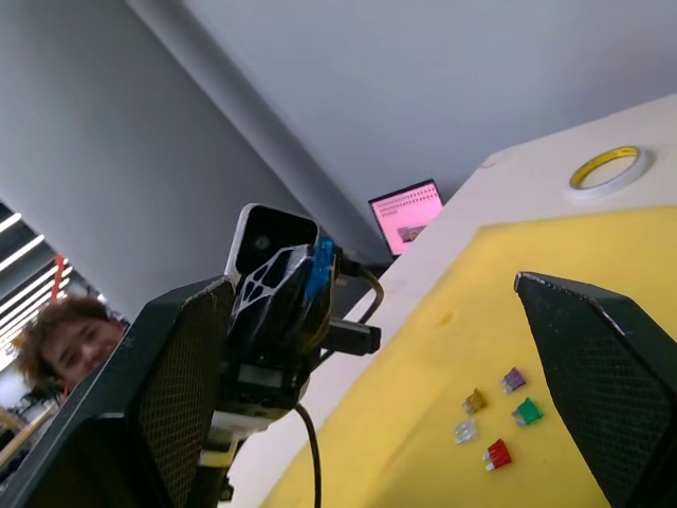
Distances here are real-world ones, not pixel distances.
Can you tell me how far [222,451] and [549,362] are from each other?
0.19m

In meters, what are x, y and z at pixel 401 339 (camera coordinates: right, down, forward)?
(0.075, 0.110, 0.506)

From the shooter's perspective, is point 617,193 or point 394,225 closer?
point 617,193

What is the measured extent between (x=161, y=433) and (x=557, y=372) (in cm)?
7.9

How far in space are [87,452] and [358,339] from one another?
0.16 metres

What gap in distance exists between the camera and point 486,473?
277 mm

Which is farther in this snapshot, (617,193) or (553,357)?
(617,193)

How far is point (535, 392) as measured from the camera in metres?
0.30

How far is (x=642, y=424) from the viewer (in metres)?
0.06

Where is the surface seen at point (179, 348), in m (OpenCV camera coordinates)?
(-0.027, 0.017, 0.069)

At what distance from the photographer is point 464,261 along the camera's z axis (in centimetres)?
55.5

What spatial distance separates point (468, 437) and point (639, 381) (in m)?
0.28

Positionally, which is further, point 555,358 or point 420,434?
point 420,434

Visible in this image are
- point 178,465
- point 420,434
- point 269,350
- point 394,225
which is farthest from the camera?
point 394,225

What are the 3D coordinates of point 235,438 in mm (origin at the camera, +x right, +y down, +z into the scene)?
(-54, 99, 214)

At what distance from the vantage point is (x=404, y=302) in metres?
0.59

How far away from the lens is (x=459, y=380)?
370 millimetres

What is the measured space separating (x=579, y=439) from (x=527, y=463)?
22.0 centimetres

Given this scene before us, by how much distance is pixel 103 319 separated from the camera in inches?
36.99

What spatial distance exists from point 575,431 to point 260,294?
11.7 cm

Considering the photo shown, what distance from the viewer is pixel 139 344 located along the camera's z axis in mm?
65

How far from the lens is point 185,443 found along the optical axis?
72 millimetres

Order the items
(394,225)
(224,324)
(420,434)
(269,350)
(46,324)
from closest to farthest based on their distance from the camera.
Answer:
1. (224,324)
2. (269,350)
3. (420,434)
4. (46,324)
5. (394,225)
